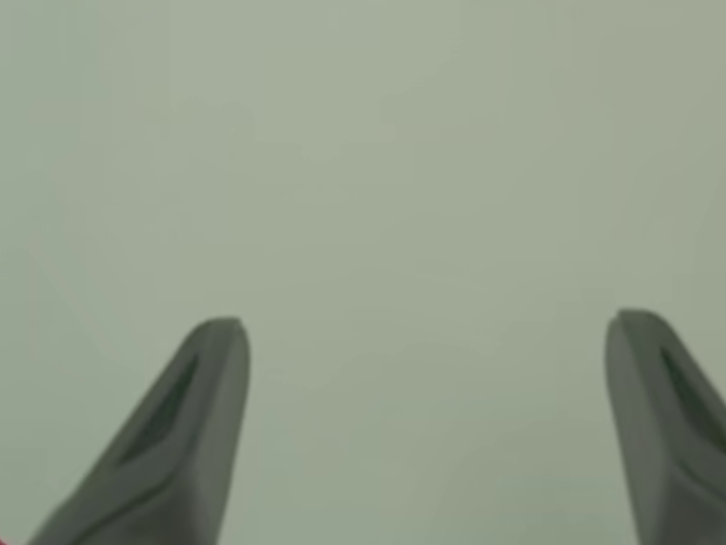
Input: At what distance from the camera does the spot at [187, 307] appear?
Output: Roughly 23.3in.
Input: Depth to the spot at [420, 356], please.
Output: 21.6in from the camera.
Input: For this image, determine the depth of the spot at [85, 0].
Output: 20.9in.
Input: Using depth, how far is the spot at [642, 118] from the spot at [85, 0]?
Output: 12.6in or so.
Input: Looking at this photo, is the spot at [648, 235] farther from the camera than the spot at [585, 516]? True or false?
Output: False.
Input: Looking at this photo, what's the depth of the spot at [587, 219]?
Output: About 19.1in from the camera.
